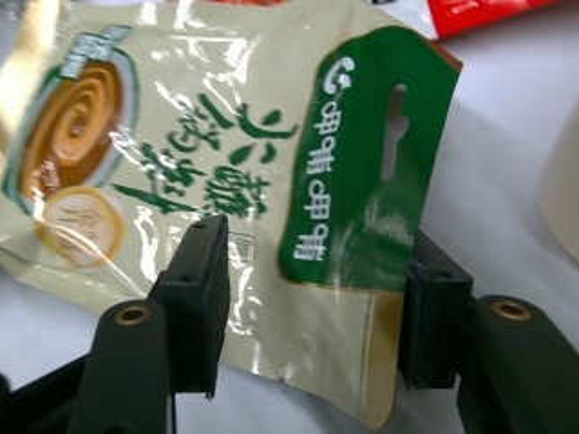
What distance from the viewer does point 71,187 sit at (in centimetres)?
12.8

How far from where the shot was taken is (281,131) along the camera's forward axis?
5.14 inches

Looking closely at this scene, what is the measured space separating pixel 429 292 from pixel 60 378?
6.3 cm

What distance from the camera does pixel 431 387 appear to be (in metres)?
0.077

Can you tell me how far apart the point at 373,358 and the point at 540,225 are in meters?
0.067

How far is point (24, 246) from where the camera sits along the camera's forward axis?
12.5 cm

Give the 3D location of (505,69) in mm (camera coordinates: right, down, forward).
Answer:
(73, -50, 137)

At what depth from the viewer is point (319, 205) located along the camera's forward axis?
0.103 metres

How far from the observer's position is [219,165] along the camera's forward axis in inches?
5.24

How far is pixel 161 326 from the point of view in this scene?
6.3cm

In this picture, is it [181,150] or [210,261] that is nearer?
[210,261]

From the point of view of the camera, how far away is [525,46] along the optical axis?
0.459 ft

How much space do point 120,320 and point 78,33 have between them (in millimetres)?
146

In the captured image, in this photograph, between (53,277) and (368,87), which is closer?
(368,87)

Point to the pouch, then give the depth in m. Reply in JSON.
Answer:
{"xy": [181, 172], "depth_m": 0.134}

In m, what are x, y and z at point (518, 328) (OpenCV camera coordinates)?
(0.036, 0.018, 0.064)

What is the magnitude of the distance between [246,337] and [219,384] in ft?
0.051

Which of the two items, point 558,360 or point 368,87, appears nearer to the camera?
point 558,360
